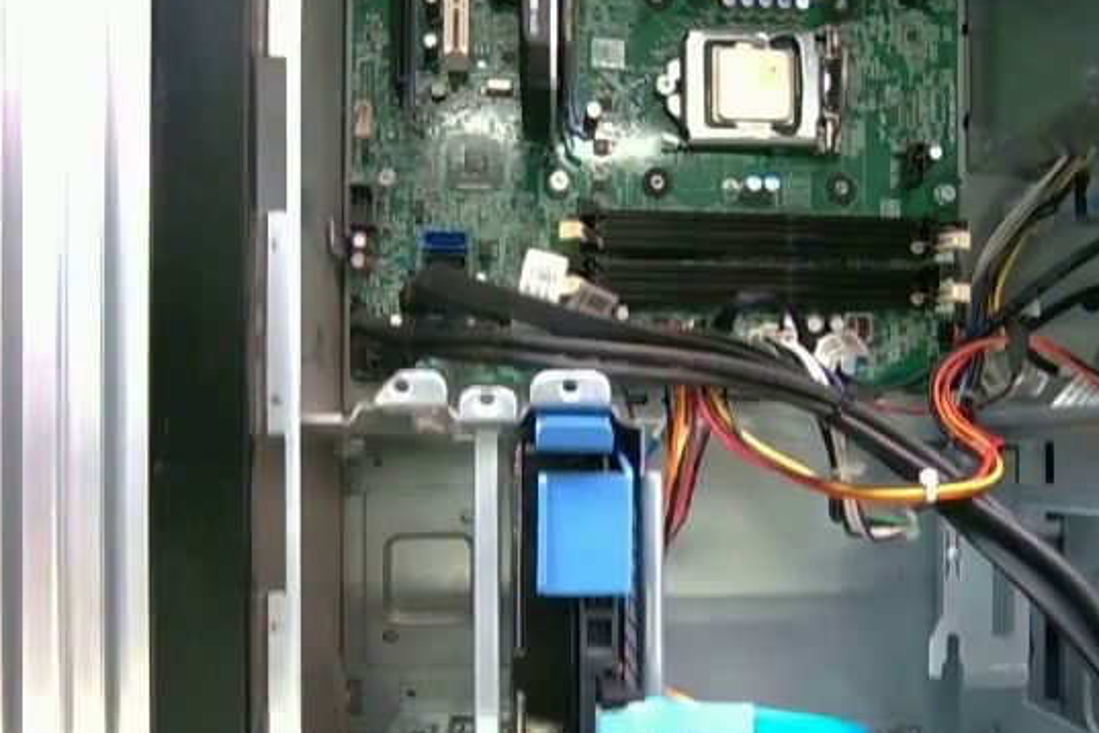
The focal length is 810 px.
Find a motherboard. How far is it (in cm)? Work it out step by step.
Pixel: (690, 138)
Edges: (350, 171), (958, 171)
Span in the image = 958 - 350 = 608 px
Physical span ≈ 24.4 cm
Distance from the camera = focal length × physical span / span in the image = 810 × 24.4 / 608 = 32.5 cm
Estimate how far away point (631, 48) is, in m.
0.32
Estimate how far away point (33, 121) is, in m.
0.32
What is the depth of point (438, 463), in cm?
32.5
